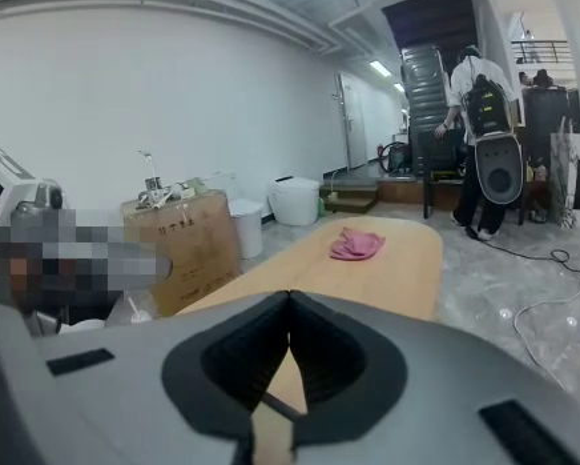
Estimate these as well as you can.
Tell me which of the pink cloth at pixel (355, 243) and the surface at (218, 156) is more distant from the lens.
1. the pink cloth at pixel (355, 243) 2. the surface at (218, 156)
2

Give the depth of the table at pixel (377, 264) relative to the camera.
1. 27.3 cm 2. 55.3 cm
2

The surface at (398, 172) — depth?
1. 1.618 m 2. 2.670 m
2

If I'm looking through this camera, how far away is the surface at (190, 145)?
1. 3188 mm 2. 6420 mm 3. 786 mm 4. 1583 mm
4

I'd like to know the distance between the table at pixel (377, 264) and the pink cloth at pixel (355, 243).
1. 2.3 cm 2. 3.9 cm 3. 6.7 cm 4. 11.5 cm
4

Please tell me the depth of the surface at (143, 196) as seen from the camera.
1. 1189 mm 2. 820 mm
1

